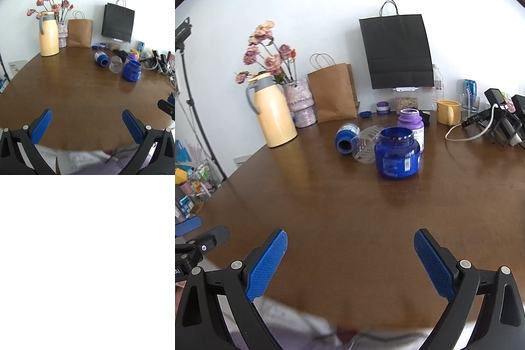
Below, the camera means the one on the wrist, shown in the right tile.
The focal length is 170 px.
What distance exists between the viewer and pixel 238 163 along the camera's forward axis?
1.218 meters

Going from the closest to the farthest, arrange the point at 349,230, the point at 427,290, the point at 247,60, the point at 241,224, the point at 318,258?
the point at 427,290, the point at 318,258, the point at 349,230, the point at 241,224, the point at 247,60

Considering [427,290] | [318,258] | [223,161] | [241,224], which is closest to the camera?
[427,290]

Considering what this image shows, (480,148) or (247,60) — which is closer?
(480,148)

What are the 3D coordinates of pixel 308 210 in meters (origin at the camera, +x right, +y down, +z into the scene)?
(-0.074, 0.063, 0.284)

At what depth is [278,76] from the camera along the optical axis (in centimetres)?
60.3

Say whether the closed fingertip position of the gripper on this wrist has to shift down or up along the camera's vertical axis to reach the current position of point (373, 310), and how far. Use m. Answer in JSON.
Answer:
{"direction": "down", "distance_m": 0.101}

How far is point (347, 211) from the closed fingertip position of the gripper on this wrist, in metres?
0.139

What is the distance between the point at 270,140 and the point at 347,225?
0.539 m

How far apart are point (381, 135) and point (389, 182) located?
0.089 metres

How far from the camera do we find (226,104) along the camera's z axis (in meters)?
0.893

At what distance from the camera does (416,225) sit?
0.213m

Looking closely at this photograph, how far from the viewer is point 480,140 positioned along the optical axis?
1.224 feet

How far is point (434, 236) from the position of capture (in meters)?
0.191

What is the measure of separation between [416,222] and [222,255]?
348 millimetres

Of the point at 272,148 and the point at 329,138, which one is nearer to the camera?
the point at 329,138

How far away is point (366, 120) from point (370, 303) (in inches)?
24.69

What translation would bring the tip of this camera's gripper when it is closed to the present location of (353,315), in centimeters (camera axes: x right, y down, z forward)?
(0.2, 10.6, 0.3)

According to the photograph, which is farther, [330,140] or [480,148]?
[330,140]

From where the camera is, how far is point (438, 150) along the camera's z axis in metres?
0.364

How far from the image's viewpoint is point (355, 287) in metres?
0.159

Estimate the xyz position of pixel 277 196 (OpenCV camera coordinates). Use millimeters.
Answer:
(-159, 46, 341)

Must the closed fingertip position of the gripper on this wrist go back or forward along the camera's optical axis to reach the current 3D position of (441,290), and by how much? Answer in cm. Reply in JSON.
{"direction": "back", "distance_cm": 6.9}

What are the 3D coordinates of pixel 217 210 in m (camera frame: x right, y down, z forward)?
(-0.371, 0.093, 0.345)

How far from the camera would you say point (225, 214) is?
0.321 metres

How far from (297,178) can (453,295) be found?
14.95 inches

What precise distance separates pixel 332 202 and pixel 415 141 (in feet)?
0.607
